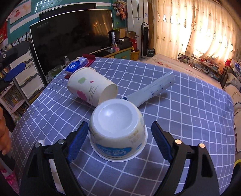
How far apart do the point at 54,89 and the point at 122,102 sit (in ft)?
0.85

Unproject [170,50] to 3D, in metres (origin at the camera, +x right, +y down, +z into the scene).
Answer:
(1.368, -1.290, 1.968)

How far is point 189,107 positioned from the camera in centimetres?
17.3

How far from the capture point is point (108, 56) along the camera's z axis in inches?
57.04

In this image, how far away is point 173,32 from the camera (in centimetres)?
161.6

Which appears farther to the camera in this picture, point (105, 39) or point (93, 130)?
point (105, 39)

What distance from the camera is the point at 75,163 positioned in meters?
0.11

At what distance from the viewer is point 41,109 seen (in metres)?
0.19

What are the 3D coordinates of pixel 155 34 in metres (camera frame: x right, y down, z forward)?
(0.976, -1.765, 1.977)

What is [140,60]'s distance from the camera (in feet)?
6.59

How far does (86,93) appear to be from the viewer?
0.17m

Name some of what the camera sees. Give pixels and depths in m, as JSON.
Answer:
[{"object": "flattened pale plastic wrapper", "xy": [152, 90], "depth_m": 0.177}, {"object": "blue checked tablecloth", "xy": [180, 120], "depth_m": 0.155}, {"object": "white paper cup", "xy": [90, 89], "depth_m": 0.161}, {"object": "blue tissue pack", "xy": [77, 64], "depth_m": 0.287}, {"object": "white yogurt tub", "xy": [117, 128], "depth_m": 0.099}]

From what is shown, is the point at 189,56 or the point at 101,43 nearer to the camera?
the point at 101,43

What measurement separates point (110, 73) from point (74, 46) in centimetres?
136.0

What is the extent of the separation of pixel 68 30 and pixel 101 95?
1.48 meters

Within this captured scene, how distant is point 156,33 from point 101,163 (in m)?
2.81

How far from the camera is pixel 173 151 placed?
0.06 metres

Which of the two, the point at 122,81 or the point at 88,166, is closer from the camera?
the point at 88,166
